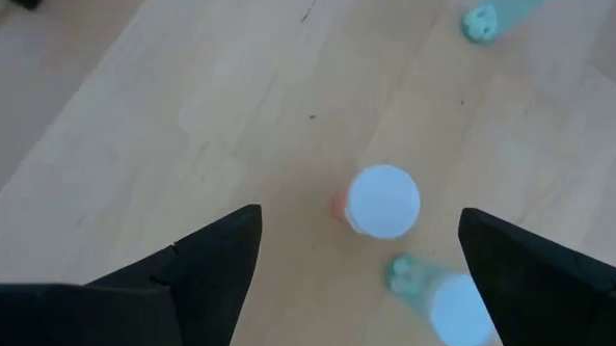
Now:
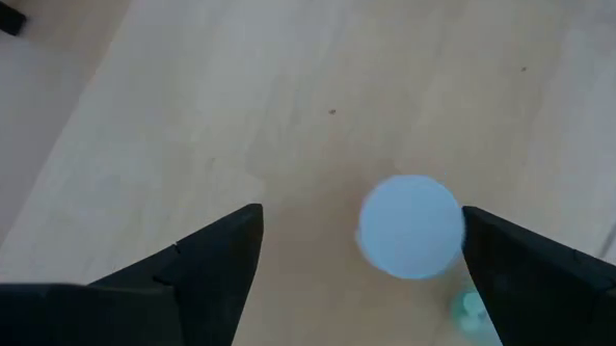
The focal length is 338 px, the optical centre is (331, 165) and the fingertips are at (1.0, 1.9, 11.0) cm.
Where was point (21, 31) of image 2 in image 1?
[37, 7]
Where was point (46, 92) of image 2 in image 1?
[52, 68]
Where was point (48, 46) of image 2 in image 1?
[57, 26]
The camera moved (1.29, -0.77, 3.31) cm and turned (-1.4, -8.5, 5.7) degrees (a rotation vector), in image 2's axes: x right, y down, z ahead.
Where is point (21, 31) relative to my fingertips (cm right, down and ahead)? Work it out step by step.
Same point in image 1: (37, 7)
Lens distortion: small
Corrected for the turn = (37, 7) rotated by (1.4, 8.5, -5.7) degrees = (101, 40)
Shift in x = 101 - 21 = 80 px
Pixels from centre = 101 - 331 = -230 px
Depth = (focal length * move right - pixels from centre * move ahead) / shift = (338 * 1.29 - (-230) * 3.31) / 80 = (436.02 - (-761.3)) / 80 = 1197.32 / 80 = 15.0 cm
Right of the camera ~ -13.9 cm
Down from the camera ~ -6.0 cm
Offset = (right, down, depth) - fingertips = (-13.9, -6.0, 15.0) - (1.0, 1.9, 11.0) = (-14.9, -7.9, 4.0) cm
Would closing now pinch that exact spot? no
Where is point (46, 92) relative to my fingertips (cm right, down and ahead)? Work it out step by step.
Same point in image 1: (52, 68)
Lens distortion: small
Corrected for the turn = (52, 68) rotated by (1.4, 8.5, -5.7) degrees = (119, 93)
Shift in x = 119 - 46 = 73 px
Pixels from centre = 119 - 331 = -212 px
Depth = (focal length * move right - pixels from centre * move ahead) / shift = (338 * 1.29 - (-212) * 3.31) / 73 = (436.02 - (-701.72)) / 73 = 1137.74 / 73 = 15.6 cm
Right of the camera ~ -13.4 cm
Down from the camera ~ -3.4 cm
Offset = (right, down, depth) - fingertips = (-13.4, -3.4, 15.6) - (1.0, 1.9, 11.0) = (-14.4, -5.3, 4.6) cm
Would closing now pinch that exact spot? no
